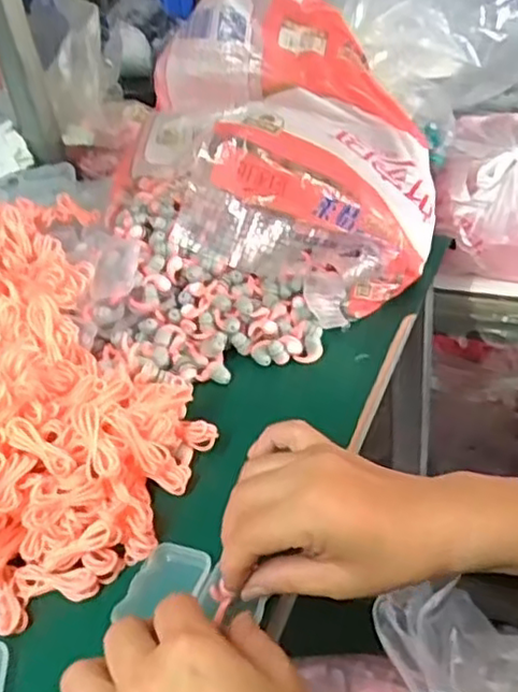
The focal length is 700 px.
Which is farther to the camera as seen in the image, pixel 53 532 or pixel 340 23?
pixel 340 23

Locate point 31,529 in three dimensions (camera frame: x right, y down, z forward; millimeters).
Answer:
(-127, 103, 400)

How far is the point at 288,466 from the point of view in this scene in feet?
1.129

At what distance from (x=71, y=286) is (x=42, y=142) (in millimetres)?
360

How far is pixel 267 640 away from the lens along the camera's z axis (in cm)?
31.1

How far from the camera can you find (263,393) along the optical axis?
0.535 meters

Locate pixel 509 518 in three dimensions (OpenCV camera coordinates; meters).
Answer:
(0.122, 0.084, 0.328)

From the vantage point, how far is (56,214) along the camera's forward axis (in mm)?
647

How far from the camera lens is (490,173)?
0.686 m

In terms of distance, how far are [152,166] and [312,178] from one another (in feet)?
0.500

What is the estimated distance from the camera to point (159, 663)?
273 millimetres

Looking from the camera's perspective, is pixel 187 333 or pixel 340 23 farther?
pixel 340 23

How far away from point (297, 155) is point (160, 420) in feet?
0.828

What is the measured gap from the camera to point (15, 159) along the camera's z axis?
0.788 metres

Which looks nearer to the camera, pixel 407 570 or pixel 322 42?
pixel 407 570

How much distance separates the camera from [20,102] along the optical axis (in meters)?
0.801

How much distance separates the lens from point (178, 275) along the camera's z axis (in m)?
0.572

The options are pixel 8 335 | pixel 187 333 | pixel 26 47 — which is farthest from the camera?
pixel 26 47

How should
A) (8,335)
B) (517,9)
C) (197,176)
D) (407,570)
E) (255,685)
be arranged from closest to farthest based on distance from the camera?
(255,685)
(407,570)
(8,335)
(197,176)
(517,9)

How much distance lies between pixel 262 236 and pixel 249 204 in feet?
0.093

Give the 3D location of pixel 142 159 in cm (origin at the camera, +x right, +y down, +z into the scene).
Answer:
(-10.0, -16.2, 62.1)

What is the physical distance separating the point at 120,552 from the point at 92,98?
1.956 ft

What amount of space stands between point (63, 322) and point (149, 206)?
0.472 feet
